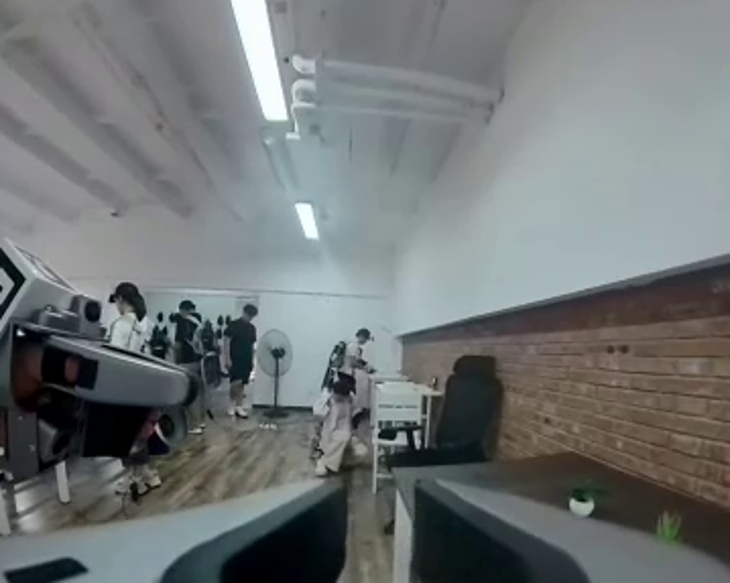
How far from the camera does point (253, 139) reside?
3.54 m

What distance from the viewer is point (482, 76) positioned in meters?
2.05

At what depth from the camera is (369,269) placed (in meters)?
5.58

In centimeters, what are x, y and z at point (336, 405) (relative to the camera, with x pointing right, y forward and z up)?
(-28.8, 287.1, -111.8)

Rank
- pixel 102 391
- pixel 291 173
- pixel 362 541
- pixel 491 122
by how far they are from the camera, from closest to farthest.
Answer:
1. pixel 102 391
2. pixel 362 541
3. pixel 491 122
4. pixel 291 173

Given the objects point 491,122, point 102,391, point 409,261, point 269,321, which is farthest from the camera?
point 269,321

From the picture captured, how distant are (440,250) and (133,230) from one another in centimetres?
589.0

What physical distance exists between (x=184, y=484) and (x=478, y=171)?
340.1cm

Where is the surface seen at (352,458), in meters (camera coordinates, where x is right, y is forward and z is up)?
(-0.138, 2.859, -1.709)

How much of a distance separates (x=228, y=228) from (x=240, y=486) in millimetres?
4653

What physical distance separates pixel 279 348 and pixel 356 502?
3.47m

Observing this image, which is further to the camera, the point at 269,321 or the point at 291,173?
the point at 269,321

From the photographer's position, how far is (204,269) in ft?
17.58

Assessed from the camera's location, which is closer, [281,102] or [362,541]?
[362,541]

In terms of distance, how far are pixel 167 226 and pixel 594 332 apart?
21.782ft

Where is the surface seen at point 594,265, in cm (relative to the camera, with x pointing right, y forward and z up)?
(84.0, 96.5, 11.7)

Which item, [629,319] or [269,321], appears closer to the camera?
[629,319]

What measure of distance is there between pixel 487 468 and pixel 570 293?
772 mm

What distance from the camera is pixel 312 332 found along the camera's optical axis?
209.51 inches

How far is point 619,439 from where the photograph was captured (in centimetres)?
83.9

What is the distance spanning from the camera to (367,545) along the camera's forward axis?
4.743 feet

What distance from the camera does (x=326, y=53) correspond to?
84.75 inches

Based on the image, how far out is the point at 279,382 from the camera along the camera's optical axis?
16.890ft
